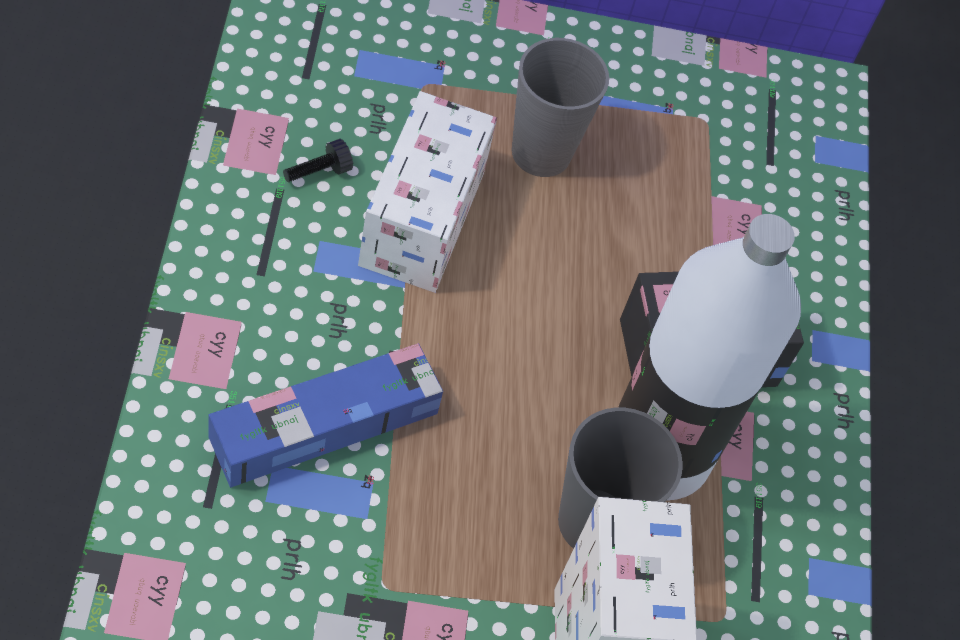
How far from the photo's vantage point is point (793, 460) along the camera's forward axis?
134.8 cm

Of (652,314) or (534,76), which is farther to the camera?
(534,76)

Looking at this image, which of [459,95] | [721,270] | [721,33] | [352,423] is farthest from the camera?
[721,33]

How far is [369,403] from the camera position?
1274 millimetres

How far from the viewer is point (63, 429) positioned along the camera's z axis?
6.558ft

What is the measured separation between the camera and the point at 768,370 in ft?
3.81

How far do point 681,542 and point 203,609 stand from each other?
356 millimetres

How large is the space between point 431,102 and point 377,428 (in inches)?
11.09

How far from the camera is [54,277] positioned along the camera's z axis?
6.907 feet

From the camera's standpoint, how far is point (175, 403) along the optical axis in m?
1.29

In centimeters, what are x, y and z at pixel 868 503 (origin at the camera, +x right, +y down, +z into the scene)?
(31.2, 14.7, 133.7)

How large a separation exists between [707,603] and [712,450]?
0.12 meters

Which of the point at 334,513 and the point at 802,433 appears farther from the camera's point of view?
the point at 802,433

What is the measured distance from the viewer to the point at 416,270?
1362 millimetres

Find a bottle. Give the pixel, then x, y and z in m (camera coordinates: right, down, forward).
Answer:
(717, 343), at (0.159, 0.016, 1.114)

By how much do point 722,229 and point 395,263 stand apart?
299mm

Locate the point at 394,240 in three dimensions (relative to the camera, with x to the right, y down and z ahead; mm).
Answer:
(-69, -64, 1337)

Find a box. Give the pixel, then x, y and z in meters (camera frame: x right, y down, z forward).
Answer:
[426,191], at (-0.043, -0.103, 1.334)

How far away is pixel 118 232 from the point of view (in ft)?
7.06
